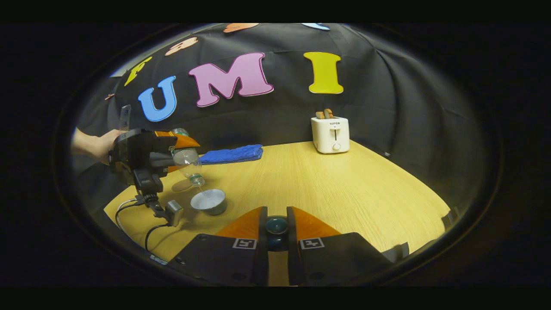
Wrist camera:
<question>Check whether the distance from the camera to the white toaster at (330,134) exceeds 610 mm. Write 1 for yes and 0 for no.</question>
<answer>0</answer>
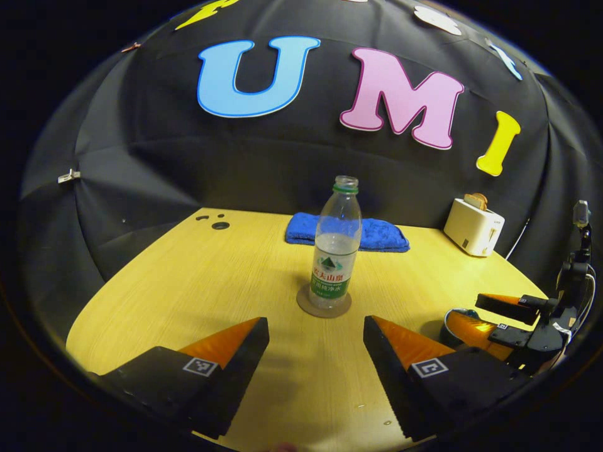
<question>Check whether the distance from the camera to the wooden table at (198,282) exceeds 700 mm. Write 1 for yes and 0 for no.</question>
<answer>0</answer>
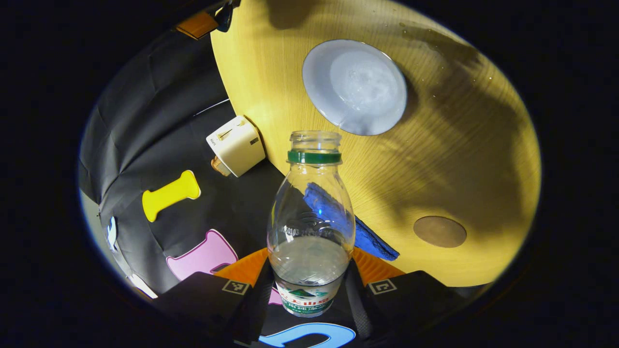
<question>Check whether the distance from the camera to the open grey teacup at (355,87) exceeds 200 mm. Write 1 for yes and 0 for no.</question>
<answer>0</answer>
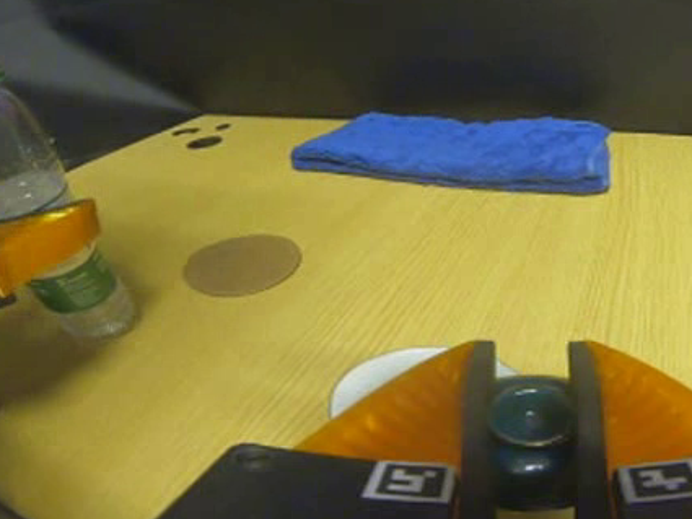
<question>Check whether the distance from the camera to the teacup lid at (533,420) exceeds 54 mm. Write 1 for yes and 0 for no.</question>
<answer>1</answer>
